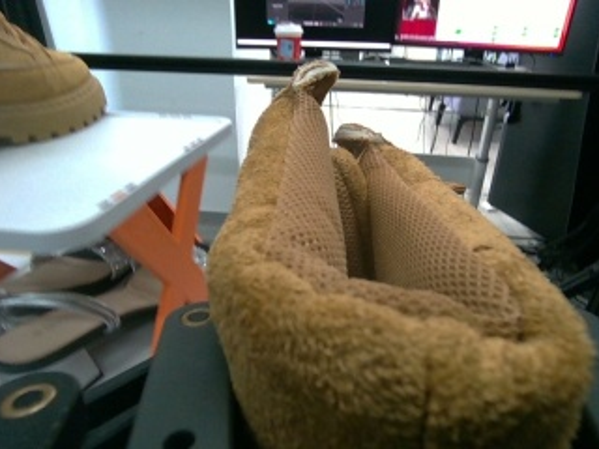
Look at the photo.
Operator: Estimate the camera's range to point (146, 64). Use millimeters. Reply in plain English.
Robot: In camera coordinates, point (146, 64) has a depth of 1084 millimeters.
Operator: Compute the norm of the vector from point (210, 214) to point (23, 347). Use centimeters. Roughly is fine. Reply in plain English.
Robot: The direct distance between point (210, 214) and point (23, 347) works out to 164 centimeters.
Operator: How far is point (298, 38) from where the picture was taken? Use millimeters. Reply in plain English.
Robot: From the lens, point (298, 38) is about 1251 millimeters away.
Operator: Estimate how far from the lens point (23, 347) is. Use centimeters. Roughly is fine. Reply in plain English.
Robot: The z-distance from the camera to point (23, 347) is 29 centimeters.
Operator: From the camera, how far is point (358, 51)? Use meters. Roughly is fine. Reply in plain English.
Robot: In this image, the depth of point (358, 51) is roughly 1.58 meters.
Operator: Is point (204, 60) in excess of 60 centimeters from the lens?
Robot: yes
